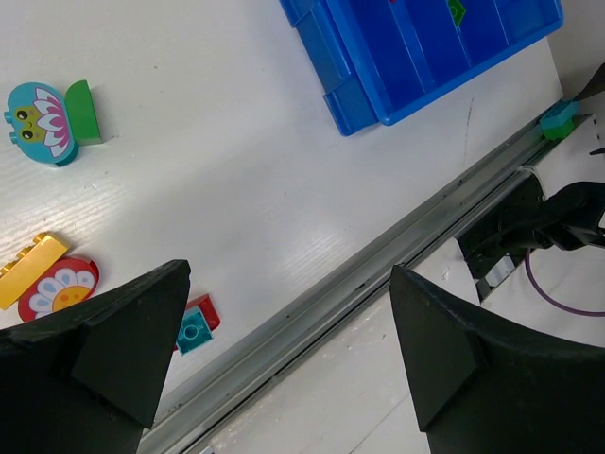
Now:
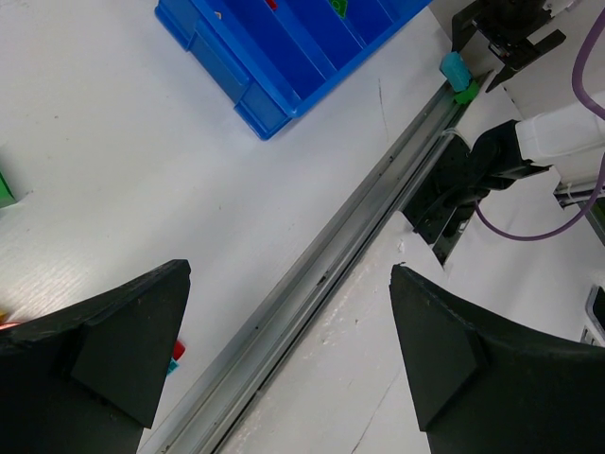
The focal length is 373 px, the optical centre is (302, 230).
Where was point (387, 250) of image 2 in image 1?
[431, 273]
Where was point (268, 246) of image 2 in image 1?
[321, 242]
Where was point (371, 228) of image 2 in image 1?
[421, 248]
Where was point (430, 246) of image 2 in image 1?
[474, 280]
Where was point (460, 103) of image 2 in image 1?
[548, 139]
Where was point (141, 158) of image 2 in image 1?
[224, 126]
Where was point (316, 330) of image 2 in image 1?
[343, 334]
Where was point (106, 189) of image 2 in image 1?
[184, 149]
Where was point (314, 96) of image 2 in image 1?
[410, 108]
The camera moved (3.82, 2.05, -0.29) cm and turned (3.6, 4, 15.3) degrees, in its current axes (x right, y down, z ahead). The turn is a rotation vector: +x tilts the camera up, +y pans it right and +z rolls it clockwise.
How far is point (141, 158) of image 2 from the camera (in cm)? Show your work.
In image 1: (224, 126)
Lens distortion: small
Corrected for the turn = (224, 126) rotated by (-3.6, -4, -15.3) degrees = (176, 177)
Shift in x = 176 - 141 = 35 px
Pixels from centre = 176 - 302 = -126 px
Depth = (focal length * move right - pixels from centre * move ahead) / shift = (373 * 3.82 - (-126) * (-0.29)) / 35 = (1424.86 - 36.54) / 35 = 1388.32 / 35 = 39.7 cm
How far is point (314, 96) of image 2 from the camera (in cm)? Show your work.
In image 1: (410, 108)
Lens distortion: small
Corrected for the turn = (410, 108) rotated by (-3.6, -4, -15.3) degrees = (349, 115)
Shift in x = 349 - 314 = 35 px
Pixels from centre = 349 - 302 = 47 px
Depth = (focal length * move right - pixels from centre * move ahead) / shift = (373 * 3.82 - 47 * (-0.29)) / 35 = (1424.86 - (-13.63)) / 35 = 1438.49 / 35 = 41.1 cm
